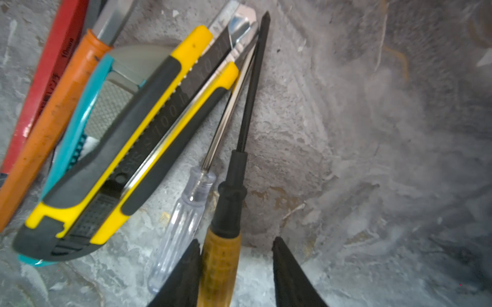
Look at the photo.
fingertips—the red pencil seen at (x=45, y=79) distance?
=> about 14.4cm
From the fingertips, how would one move along the gripper's axes to arrive at the yellow-black cutter seen at (x=127, y=149)?
=> left by 5.0cm / up by 5.1cm / forward by 1.3cm
Which horizontal and vertical shift centers the end effector on the orange pencil seen at (x=53, y=119)?
=> left by 9.5cm / up by 6.0cm
how much left or right till im lined up with the teal cutter seen at (x=80, y=114)
=> left by 7.5cm
how far forward along the approach axis is the orange pencil seen at (x=53, y=119) relative to the finger tips
=> about 2.8cm
